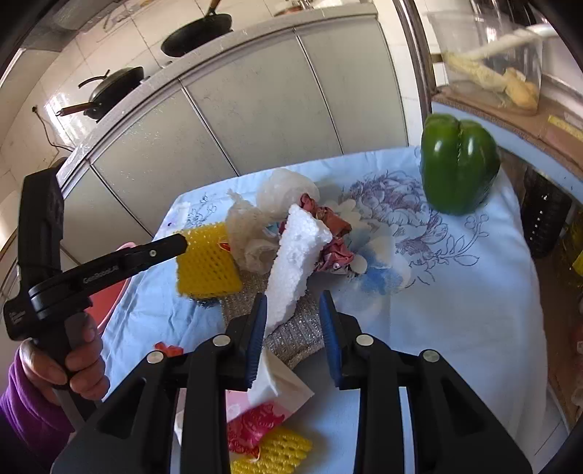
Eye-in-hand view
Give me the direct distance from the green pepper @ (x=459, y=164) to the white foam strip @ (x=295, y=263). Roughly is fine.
Approximately 145 millimetres.

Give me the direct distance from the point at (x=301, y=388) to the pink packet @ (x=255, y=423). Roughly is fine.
Approximately 38 millimetres.

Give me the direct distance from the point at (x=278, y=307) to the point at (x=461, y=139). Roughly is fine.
Approximately 187 millimetres.

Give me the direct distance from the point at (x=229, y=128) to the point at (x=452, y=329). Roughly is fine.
Approximately 719 millimetres.

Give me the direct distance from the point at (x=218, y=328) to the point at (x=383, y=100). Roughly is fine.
Approximately 964 millimetres.

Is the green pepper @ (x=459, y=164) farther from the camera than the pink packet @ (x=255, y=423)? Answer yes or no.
Yes.

